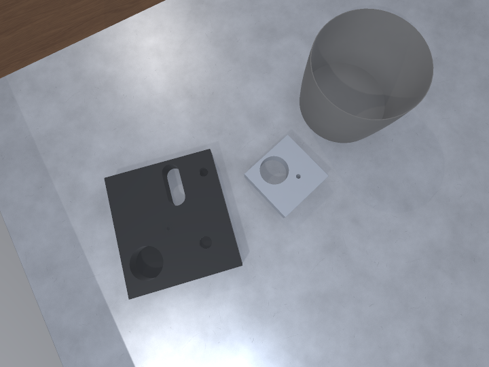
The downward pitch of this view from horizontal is 80 degrees.
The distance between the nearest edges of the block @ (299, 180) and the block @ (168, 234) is 4 cm.
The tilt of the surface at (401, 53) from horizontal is 87 degrees.
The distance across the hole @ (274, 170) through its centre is 5 cm.
